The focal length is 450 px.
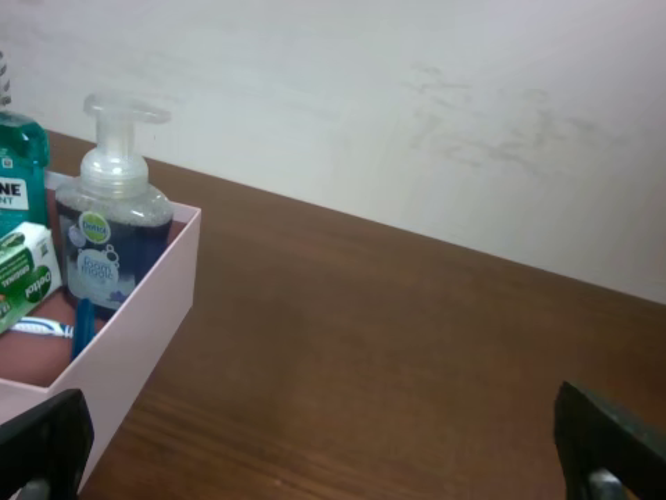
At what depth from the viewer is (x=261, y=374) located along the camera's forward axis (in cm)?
33.4

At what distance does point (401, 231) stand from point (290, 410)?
0.368m

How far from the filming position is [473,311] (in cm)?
48.9

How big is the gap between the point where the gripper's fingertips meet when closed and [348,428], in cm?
23.5

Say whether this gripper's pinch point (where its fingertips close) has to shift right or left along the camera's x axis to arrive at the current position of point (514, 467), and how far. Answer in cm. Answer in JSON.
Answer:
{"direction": "right", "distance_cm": 13.1}

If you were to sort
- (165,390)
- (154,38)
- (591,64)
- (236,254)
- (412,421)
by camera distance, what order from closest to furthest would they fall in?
1. (165,390)
2. (412,421)
3. (236,254)
4. (591,64)
5. (154,38)

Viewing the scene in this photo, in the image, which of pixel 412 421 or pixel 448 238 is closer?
pixel 412 421

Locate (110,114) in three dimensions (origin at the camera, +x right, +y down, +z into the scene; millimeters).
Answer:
(-138, -84, 271)

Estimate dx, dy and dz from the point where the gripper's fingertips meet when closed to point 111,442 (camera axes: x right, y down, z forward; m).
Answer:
(-0.125, 0.079, 0.163)

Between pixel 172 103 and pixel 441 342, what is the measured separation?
0.470 m

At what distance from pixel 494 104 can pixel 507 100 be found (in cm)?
1.4

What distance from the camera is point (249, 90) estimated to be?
0.587 meters

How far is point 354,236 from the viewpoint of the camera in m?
0.581

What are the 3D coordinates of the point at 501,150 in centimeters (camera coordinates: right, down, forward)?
(21.0, -12.4, 57.3)

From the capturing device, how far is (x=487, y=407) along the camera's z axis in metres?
0.364

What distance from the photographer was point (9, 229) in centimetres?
32.2

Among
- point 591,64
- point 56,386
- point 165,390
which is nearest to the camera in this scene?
point 56,386

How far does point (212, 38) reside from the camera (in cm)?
56.3

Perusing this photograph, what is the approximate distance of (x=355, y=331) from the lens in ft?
1.340

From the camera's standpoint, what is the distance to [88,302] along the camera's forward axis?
12.84 inches

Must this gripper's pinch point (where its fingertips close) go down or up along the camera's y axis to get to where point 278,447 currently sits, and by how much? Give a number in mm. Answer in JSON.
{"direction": "down", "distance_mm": 91}

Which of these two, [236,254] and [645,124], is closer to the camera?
[236,254]

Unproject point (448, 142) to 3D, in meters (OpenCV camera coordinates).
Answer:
(0.146, -0.136, 0.579)

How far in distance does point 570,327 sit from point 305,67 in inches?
17.13

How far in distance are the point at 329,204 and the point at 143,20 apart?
34.3cm

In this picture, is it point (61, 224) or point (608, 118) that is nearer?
point (61, 224)

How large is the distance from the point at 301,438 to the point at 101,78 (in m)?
0.566
